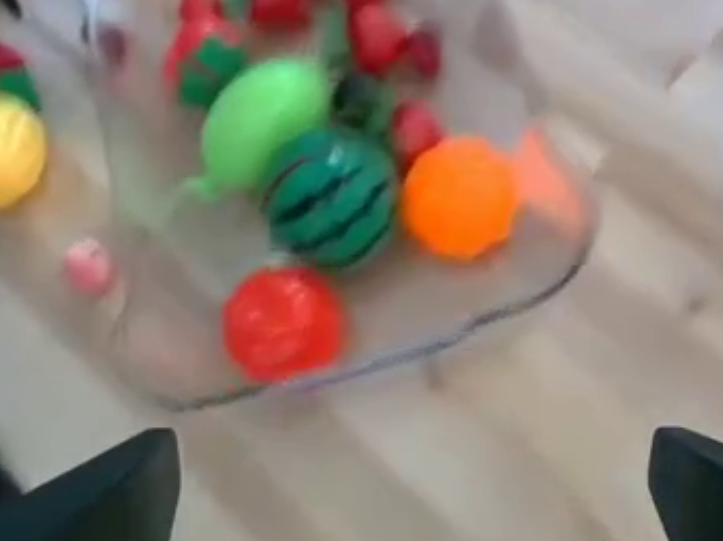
<question>Tell me the end-effector-frame translation to the striped melon seen at column 332, row 184. No need to be exact. Answer in a sentence.</question>
<answer>To touch the striped melon seen at column 332, row 184, the robot must shift its gripper 0.03 m left, 0.01 m up and 0.19 m forward.</answer>
<question>Next target the red berry seen at column 204, row 3: what gripper-frame move gets the fingertips there? No need to be exact. Answer in a sentence.</question>
<answer>Reaching the red berry seen at column 204, row 3 means the fingers travel 0.10 m left, 0.09 m up and 0.30 m forward.</answer>
